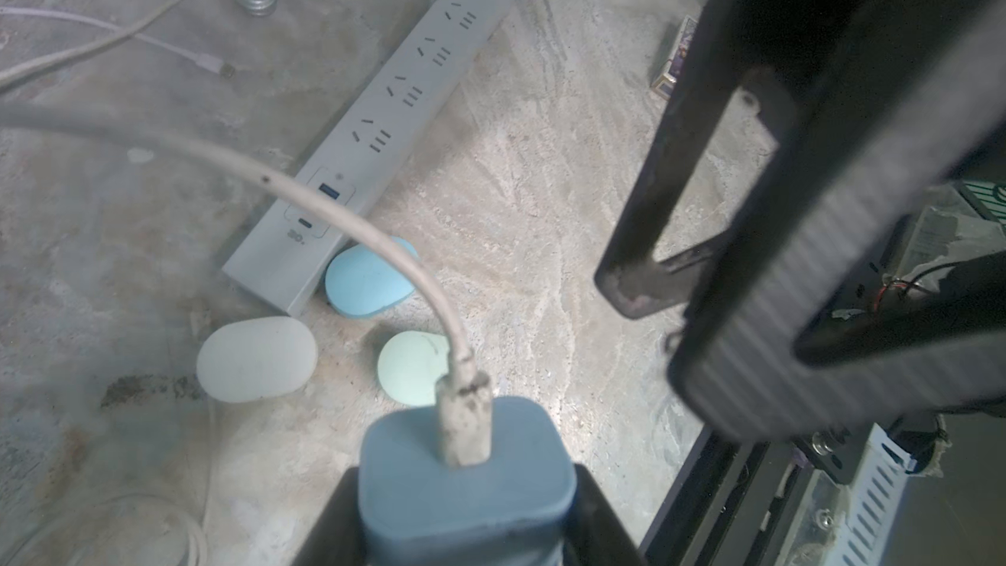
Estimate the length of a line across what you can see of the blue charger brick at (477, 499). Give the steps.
True span ≈ 3.8 cm
Endpoints: (358, 499), (574, 499)
Span in the image = 574 - 358 = 216 px
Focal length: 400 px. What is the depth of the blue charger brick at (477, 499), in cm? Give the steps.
Distance = focal length · true span / span in the image = 400 · 3.8 / 216 = 7.0 cm
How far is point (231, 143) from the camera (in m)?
0.270
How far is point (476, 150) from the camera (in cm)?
31.6
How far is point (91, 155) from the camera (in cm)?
24.7
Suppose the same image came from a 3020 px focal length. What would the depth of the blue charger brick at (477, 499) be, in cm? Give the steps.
Distance = focal length · true span / span in the image = 3020 · 3.8 / 216 = 53.1 cm
